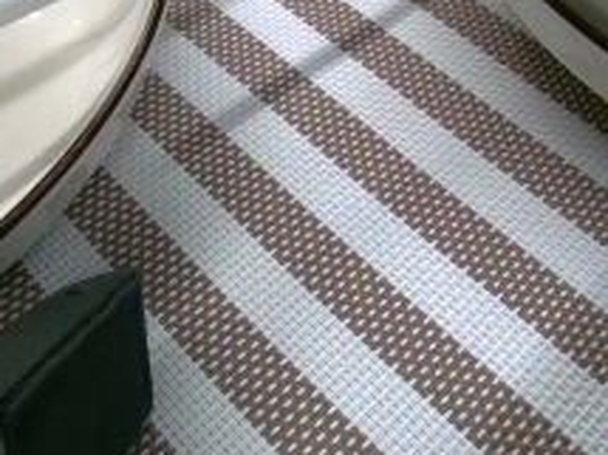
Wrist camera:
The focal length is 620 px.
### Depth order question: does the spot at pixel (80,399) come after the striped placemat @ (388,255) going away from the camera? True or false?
false

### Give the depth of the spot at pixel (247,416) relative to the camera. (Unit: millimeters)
97 mm

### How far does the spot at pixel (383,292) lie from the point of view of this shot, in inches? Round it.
4 in

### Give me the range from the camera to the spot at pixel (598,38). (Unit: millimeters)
91 mm

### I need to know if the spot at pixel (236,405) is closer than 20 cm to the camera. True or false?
true

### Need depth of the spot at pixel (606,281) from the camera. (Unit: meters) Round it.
0.11 m

